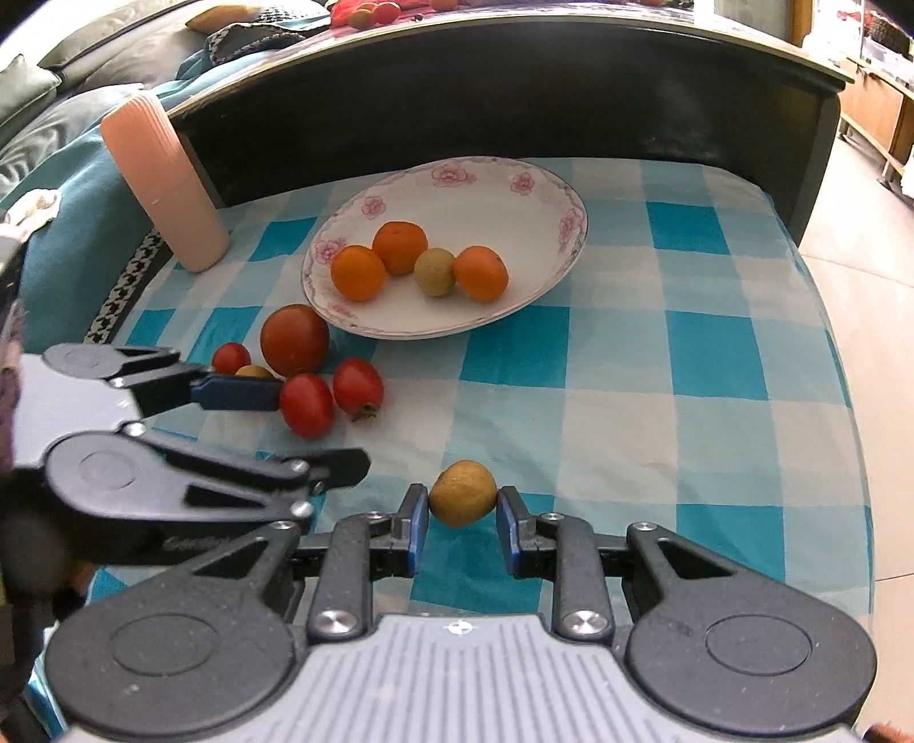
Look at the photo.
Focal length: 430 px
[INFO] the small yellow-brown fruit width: 1.0 in
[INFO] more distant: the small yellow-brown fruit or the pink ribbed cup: the pink ribbed cup
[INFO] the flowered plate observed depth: 10.5 in
